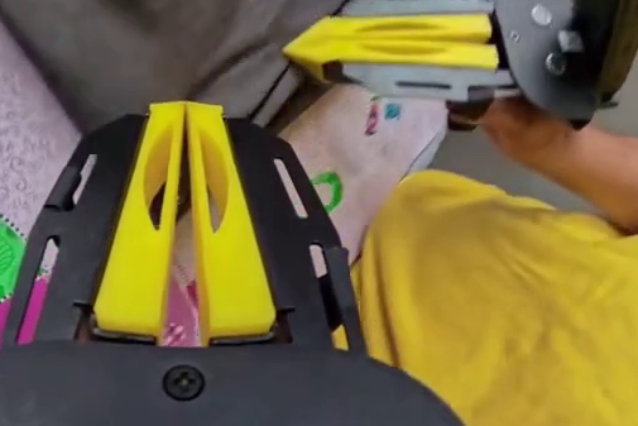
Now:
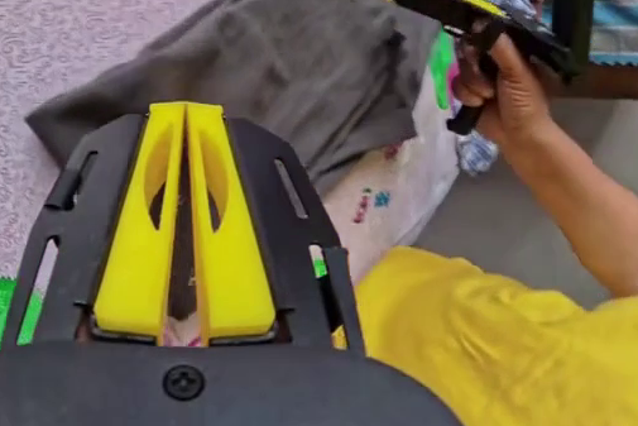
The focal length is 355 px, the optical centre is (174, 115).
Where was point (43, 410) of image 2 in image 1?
on the gripper
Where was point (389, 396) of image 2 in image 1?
on the gripper
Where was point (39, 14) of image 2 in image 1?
out of view
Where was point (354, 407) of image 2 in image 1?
on the gripper
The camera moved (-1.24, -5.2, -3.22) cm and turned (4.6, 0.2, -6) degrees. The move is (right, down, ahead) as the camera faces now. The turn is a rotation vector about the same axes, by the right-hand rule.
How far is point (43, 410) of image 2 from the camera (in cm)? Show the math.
Match in image 1: it moves with the camera, so can't triangulate
Estimated depth ≈ 4.1 cm
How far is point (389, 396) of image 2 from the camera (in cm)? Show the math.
Match in image 1: it moves with the camera, so can't triangulate
Estimated depth ≈ 4.1 cm
